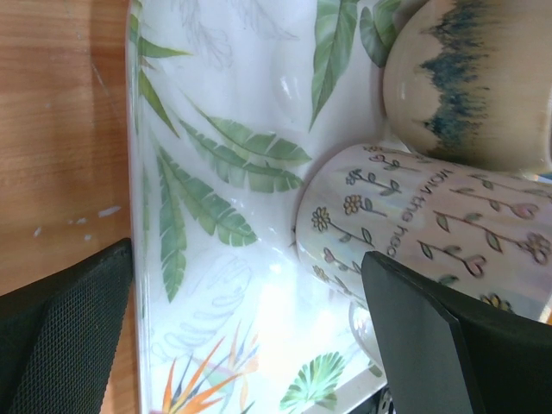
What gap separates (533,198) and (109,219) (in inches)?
6.33

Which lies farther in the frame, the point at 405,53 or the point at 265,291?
the point at 265,291

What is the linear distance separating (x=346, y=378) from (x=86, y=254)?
0.259m

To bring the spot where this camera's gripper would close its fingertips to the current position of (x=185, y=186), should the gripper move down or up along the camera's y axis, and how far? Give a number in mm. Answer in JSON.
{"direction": "up", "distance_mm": 29}

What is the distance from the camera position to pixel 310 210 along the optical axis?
0.200 metres

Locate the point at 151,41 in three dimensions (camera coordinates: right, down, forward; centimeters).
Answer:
(-4.5, -6.0, 13.2)

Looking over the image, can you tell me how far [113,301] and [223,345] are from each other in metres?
0.106

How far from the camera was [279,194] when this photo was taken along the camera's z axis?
0.646 ft

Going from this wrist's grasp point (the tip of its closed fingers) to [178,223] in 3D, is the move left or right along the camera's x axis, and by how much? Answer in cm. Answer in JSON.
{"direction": "left", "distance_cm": 3.4}

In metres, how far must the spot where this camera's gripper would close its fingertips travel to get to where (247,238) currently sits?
0.044

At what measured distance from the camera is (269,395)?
252 millimetres

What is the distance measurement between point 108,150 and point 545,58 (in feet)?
0.566

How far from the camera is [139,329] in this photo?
165 millimetres

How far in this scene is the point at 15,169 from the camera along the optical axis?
0.389 feet

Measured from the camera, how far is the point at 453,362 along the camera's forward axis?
0.081m

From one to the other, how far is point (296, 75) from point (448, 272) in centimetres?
11.1

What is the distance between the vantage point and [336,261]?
0.185 meters

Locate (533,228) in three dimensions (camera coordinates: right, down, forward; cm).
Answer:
(8.7, 0.8, 13.0)

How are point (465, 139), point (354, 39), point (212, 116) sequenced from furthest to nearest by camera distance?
point (354, 39), point (465, 139), point (212, 116)

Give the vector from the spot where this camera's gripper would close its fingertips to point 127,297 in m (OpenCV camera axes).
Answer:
(-0.043, 0.012, -0.022)

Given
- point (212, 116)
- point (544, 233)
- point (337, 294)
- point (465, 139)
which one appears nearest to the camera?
point (544, 233)

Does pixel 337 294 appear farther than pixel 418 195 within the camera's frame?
Yes

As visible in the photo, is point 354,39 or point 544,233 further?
point 354,39

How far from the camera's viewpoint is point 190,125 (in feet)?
0.498

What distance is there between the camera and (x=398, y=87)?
7.88 inches

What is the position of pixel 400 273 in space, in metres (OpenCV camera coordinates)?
(0.038, 0.021, 0.116)

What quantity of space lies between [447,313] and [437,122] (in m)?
0.124
